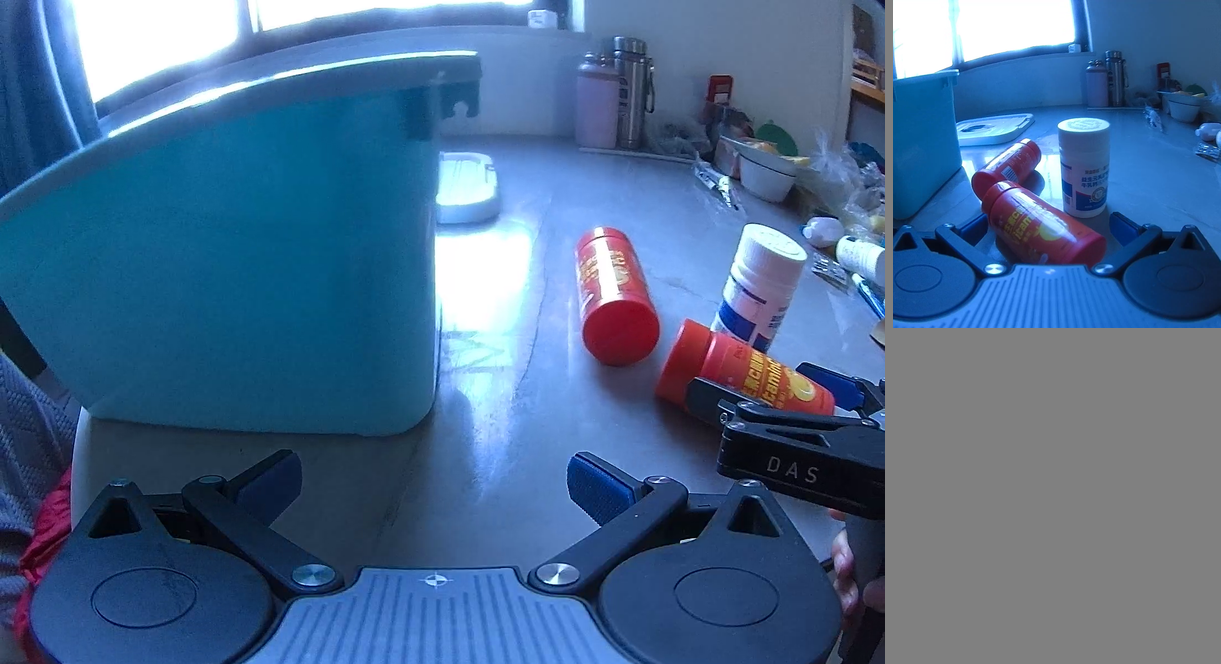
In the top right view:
farther from viewpoint the spot at pixel 1047,191 vs the blue label at 1084,169 ... spot at pixel 1047,191
line length the bin at 900,151 to the bowl at 1183,106 (inches) ... 26.6
the spot at pixel 1061,49 distance to camera (inches) ... 32.5
excess range of the spot at pixel 1141,92 relative to the spot at pixel 1128,150 (inches) ... 14.6
true distance the blue label at 1084,169 to the spot at pixel 1128,150 (inches) ... 7.9
